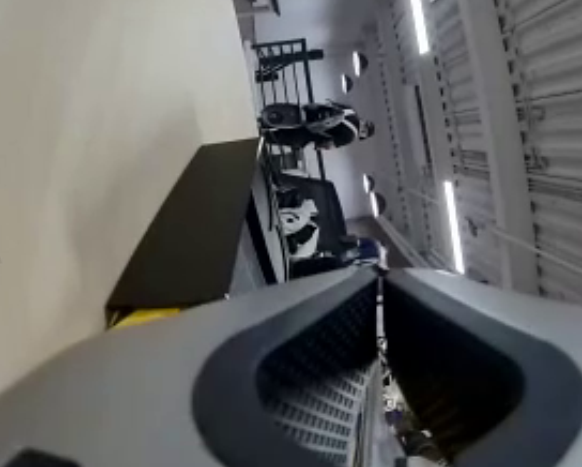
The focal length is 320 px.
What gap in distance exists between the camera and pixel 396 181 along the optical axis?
475.7 centimetres

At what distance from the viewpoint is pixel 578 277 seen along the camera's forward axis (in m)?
2.362

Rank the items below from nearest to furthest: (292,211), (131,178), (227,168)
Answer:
(131,178)
(227,168)
(292,211)

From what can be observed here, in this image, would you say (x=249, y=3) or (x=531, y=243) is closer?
(x=531, y=243)

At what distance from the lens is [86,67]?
182 mm

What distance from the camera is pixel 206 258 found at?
8.76 inches

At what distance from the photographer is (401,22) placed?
3.682 meters

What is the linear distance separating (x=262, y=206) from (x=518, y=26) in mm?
3202

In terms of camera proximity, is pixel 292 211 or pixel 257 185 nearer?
pixel 257 185

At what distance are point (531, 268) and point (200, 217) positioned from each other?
378.8cm

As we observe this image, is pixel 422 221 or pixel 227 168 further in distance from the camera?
pixel 422 221

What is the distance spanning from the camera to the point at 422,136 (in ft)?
13.854

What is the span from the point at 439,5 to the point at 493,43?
1.465 meters

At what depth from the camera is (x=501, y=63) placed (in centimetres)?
239.6

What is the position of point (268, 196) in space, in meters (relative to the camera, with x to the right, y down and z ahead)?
(-0.028, -0.045, 0.408)

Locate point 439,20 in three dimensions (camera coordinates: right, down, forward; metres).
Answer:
(1.968, -2.817, 3.357)

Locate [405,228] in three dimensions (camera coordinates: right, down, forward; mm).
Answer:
(1734, -19, 4868)

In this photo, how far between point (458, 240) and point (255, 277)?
12.992ft

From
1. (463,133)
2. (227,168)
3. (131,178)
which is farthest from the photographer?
(463,133)

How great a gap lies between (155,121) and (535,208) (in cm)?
355.1

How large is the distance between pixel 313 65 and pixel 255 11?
2710 millimetres

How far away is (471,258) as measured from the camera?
4.070 m

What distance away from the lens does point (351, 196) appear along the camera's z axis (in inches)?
191.68
